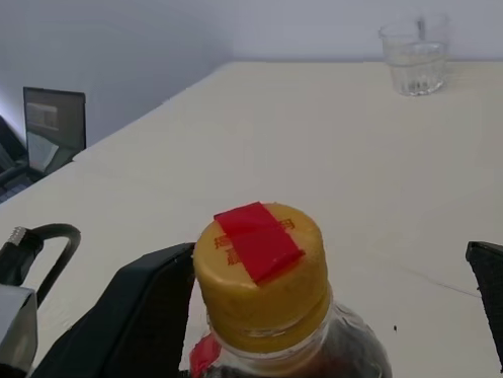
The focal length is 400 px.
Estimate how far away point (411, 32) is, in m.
0.504
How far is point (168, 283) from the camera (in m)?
0.077
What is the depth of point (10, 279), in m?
0.145
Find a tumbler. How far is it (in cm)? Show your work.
Position in the image: (417, 57)
Opposite edges: (382, 55), (448, 53)
Apparent size = √((448 - 382)² + (55 - 53)²) = 66 px
True size ≈ 7.9 cm
Distance from the camera = focal length × true size / apparent size = 400 × 7.9 / 66 = 47.9 cm
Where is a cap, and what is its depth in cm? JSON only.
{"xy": [261, 276], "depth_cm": 7.5}
